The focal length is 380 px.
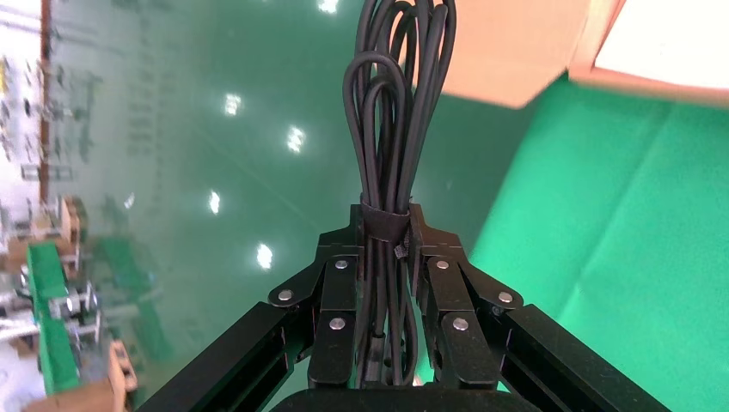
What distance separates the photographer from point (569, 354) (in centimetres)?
8.8

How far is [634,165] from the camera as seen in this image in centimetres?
32.6

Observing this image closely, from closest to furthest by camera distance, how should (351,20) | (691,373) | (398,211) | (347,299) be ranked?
(347,299) < (398,211) < (691,373) < (351,20)

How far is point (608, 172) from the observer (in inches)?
13.36

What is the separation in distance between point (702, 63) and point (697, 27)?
1.09 inches

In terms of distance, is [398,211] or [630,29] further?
[630,29]

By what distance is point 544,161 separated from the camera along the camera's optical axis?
37.5 centimetres

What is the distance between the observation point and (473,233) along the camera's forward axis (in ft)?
1.42

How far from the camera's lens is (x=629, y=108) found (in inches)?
12.84

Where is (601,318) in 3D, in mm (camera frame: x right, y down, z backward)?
(223, 103, -351)

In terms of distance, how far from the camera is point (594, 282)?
0.35m

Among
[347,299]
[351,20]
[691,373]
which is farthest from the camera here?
[351,20]

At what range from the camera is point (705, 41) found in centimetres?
28.6

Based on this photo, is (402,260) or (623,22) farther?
(623,22)

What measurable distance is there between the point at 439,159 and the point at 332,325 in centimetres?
39.0

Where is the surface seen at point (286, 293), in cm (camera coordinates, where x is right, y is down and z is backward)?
(-2.3, 2.5, -11.0)

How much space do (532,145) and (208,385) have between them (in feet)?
1.25

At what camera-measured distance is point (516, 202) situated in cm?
39.7

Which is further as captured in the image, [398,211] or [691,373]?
[691,373]

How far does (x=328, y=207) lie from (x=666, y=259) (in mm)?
433

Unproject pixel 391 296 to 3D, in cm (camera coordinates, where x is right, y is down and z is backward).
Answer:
(1.1, 3.6, -15.5)

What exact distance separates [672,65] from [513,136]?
0.14m

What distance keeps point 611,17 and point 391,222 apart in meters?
0.32
